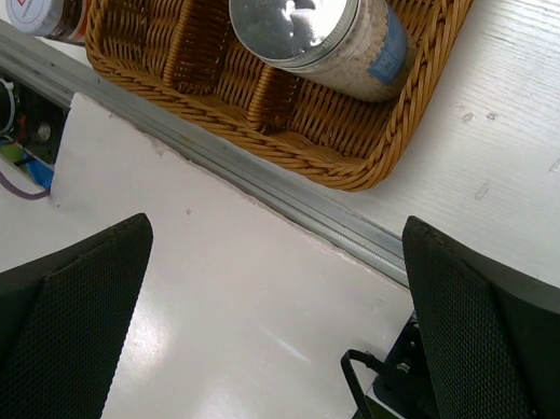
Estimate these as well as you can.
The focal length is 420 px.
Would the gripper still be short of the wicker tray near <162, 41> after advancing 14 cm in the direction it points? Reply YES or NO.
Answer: YES
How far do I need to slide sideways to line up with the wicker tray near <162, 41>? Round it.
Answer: 12 cm left or so.
